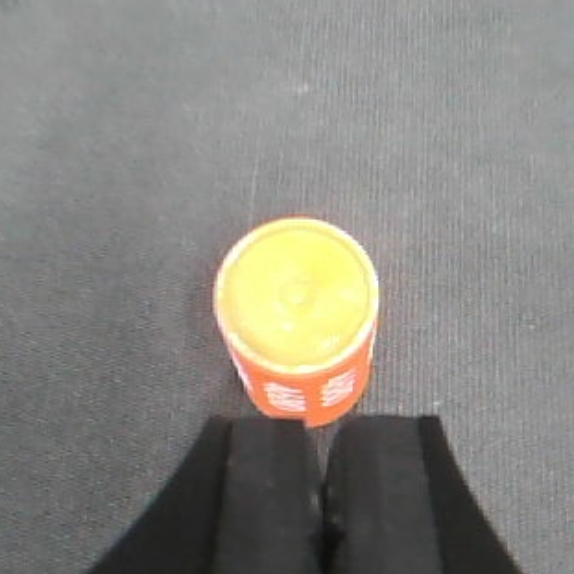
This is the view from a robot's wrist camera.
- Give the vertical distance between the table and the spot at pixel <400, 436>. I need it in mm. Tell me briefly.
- Its height is 208 mm.
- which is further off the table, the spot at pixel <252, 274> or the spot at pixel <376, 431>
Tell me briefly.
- The spot at pixel <376, 431> is higher.
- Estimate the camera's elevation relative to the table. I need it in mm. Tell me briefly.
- It's 316 mm up.
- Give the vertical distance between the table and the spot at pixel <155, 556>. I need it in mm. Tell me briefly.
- It's 227 mm up.
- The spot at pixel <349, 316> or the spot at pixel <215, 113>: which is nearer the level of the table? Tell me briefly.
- The spot at pixel <215, 113> is lower.
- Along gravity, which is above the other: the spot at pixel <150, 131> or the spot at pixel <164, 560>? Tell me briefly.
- The spot at pixel <164, 560> is higher.
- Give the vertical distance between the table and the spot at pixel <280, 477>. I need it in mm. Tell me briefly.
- Its height is 214 mm.
